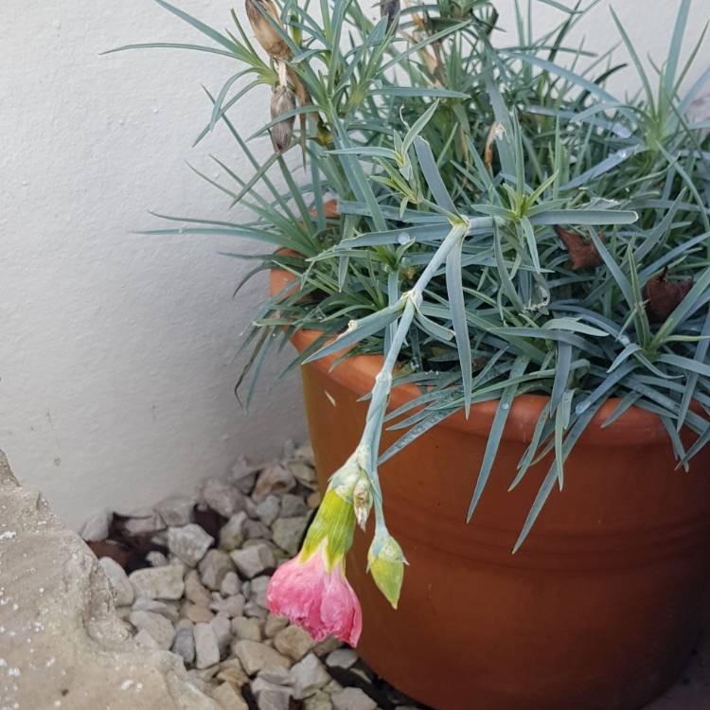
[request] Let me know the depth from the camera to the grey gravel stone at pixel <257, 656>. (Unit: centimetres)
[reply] 86.9 centimetres.
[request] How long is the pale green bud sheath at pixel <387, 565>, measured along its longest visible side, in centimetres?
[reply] 2.6 centimetres.
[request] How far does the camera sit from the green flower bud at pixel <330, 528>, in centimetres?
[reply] 49.5 centimetres.
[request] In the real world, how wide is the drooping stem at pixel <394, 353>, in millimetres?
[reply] 4 millimetres.
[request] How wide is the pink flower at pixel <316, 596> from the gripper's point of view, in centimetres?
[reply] 3.5 centimetres.
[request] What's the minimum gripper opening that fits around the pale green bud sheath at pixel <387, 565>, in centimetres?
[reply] 1.3 centimetres.
